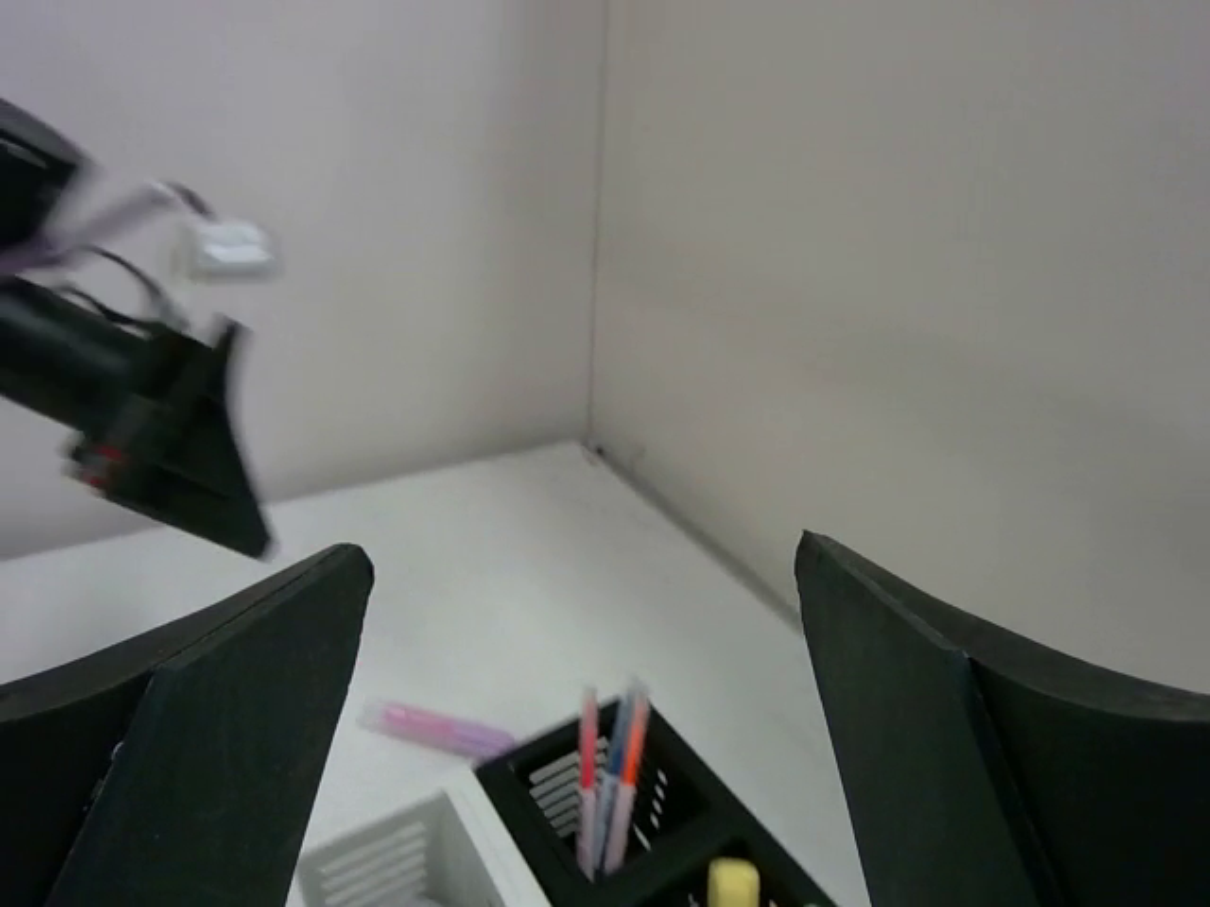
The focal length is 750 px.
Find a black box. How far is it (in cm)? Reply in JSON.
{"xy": [691, 821], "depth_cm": 38.6}
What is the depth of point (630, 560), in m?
0.763
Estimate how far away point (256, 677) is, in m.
0.102
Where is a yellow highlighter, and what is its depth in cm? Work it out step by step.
Position in the image: (732, 877)
Edge pixels: (709, 882), (759, 882)
Apparent span = 759 - 709 = 50 px
Actual span ≈ 2.3 cm
Depth = focal length * actual span / apparent span = 750 * 2.3 / 50 = 34.5 cm
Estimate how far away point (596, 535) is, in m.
0.799
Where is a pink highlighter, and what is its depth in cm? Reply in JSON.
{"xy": [405, 722], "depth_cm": 55.1}
